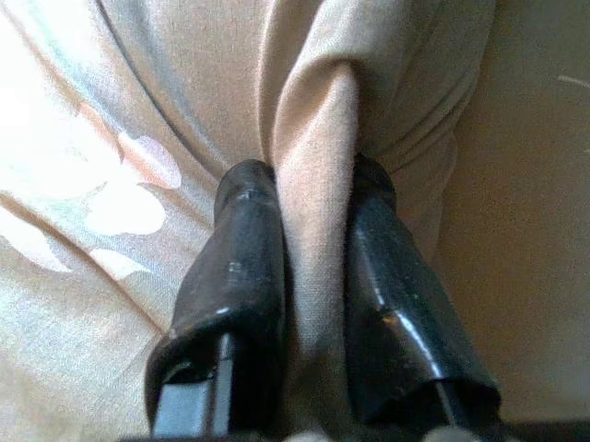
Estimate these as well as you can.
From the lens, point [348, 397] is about 2 inches away.
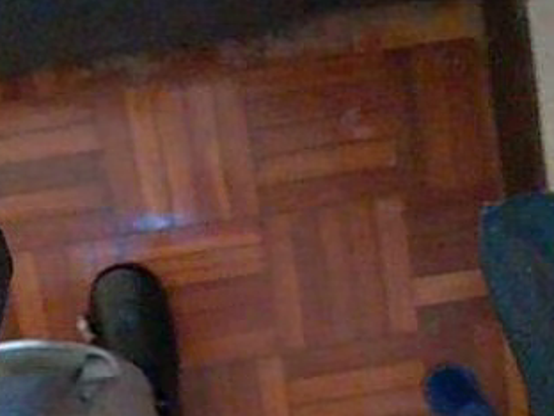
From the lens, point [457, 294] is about 27 inches away.
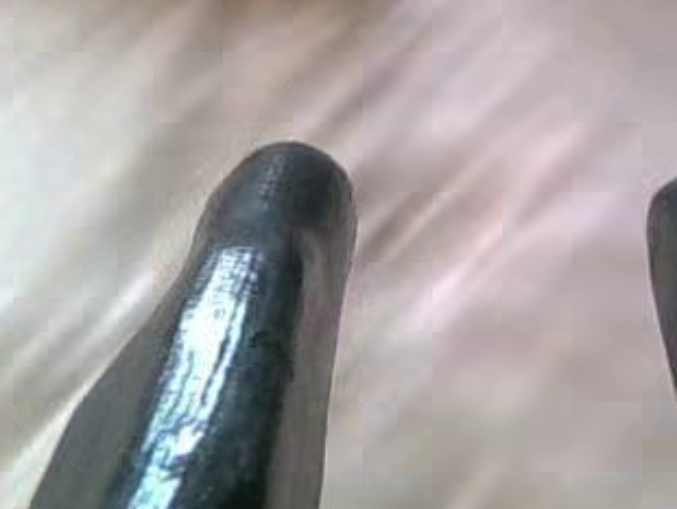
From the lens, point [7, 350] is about 16 inches away.
